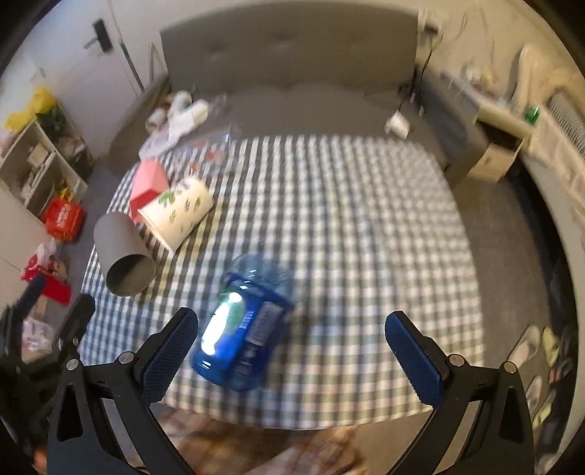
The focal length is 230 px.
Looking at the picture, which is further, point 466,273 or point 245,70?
point 245,70

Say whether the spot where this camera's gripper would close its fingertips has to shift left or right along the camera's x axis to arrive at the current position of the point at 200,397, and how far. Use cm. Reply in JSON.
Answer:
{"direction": "left", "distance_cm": 9.9}

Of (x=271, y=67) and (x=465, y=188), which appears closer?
(x=271, y=67)

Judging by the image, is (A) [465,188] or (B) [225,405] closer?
(B) [225,405]

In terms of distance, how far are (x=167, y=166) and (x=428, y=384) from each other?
44.0 centimetres

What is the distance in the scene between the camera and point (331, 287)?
0.234 m

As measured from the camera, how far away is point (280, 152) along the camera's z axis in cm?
33.0

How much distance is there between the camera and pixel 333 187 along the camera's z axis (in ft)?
0.951

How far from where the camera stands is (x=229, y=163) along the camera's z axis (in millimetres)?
316

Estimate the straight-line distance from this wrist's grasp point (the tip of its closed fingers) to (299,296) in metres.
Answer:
0.105

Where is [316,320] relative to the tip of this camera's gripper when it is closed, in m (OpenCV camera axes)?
(0.024, 0.040, 0.091)

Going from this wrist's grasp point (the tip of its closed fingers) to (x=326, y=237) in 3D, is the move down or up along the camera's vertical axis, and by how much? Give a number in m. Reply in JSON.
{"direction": "up", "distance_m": 0.046}

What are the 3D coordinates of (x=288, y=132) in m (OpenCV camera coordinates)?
(-0.013, -0.367, 0.665)

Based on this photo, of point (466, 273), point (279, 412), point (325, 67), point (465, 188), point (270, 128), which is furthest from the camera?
point (465, 188)

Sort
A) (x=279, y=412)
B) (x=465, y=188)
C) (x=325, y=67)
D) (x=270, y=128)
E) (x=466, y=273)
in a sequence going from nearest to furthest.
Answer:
(x=279, y=412)
(x=466, y=273)
(x=270, y=128)
(x=325, y=67)
(x=465, y=188)

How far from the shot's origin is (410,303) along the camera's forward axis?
0.716ft

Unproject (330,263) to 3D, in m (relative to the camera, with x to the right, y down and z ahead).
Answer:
(0.042, 0.020, 0.246)

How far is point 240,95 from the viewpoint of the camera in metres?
0.822

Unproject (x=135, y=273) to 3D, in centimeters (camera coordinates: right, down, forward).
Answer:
(-21.3, 3.8, 25.0)

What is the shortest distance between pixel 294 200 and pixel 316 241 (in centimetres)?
6.6

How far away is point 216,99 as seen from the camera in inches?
28.13

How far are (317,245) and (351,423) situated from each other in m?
0.201

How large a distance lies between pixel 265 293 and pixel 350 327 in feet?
0.335

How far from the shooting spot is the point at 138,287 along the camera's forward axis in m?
0.243

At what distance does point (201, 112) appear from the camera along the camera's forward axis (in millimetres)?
739

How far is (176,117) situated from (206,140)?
697 mm

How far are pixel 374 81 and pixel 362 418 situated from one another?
3.694 feet
